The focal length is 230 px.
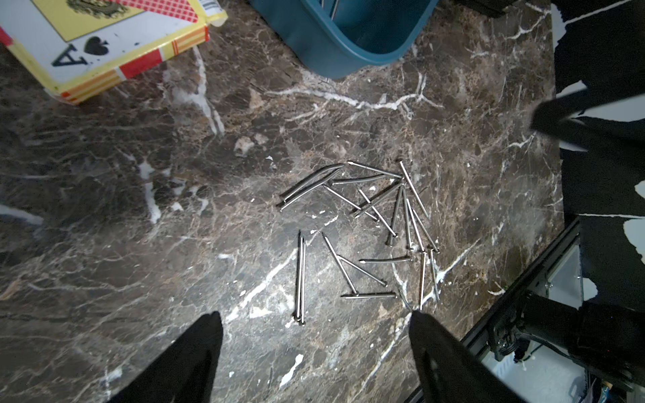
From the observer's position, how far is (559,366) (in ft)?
1.694

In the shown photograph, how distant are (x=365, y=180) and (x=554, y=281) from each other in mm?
541

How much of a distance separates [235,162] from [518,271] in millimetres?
514

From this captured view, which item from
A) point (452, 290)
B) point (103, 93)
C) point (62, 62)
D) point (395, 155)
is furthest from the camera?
point (452, 290)

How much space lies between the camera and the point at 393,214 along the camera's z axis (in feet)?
0.845

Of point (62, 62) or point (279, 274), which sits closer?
point (62, 62)

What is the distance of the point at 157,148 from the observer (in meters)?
0.153

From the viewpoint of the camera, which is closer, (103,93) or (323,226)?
(103,93)

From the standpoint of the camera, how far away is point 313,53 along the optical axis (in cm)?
17.0

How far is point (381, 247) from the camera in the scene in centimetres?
25.3

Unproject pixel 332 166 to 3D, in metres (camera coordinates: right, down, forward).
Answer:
(0.014, -0.026, 0.216)

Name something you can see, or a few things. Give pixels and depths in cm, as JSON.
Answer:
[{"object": "card box", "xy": [104, 45], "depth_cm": 12.4}, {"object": "storage box", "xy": [335, 45], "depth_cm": 14.7}, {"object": "nails", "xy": [384, 220], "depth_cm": 24.7}]

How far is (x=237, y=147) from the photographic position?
17.7 centimetres

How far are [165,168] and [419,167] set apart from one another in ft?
0.847

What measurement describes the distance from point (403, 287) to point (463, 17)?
13.30 inches

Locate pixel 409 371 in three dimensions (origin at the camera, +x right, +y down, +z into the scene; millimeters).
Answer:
(117, 208, 286)

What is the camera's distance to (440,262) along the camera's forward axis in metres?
0.304

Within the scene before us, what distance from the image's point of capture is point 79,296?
139mm
